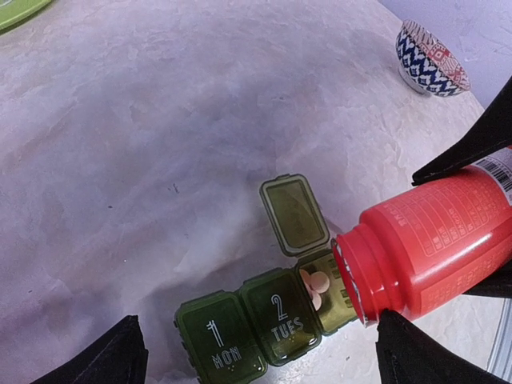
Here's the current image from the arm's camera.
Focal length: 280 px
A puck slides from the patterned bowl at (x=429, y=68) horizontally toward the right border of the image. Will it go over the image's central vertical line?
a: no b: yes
a
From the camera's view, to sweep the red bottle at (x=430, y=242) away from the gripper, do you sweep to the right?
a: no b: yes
b
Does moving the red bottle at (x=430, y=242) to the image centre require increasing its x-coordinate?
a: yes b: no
b
